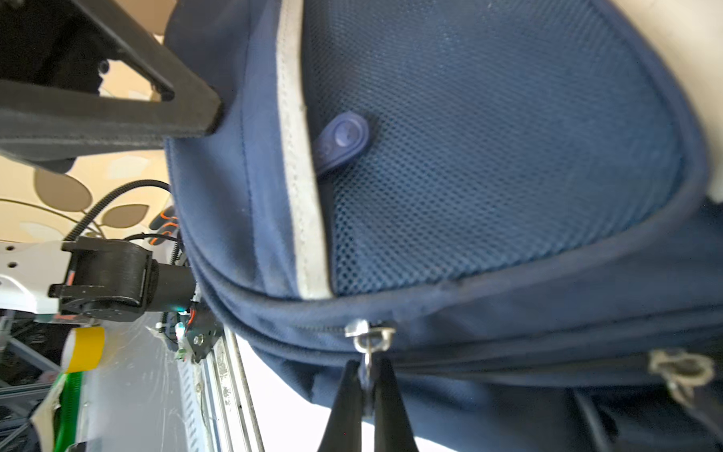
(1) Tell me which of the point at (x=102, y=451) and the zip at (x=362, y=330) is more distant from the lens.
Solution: It would be the point at (x=102, y=451).
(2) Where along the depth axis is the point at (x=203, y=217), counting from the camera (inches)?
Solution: Looks like 3.5 inches.
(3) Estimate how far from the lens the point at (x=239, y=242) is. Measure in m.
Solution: Around 0.083 meters.
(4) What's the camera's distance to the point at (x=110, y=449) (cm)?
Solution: Its depth is about 48.0 centimeters.
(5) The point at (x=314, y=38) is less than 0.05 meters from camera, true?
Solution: no
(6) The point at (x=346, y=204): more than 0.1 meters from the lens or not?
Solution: no
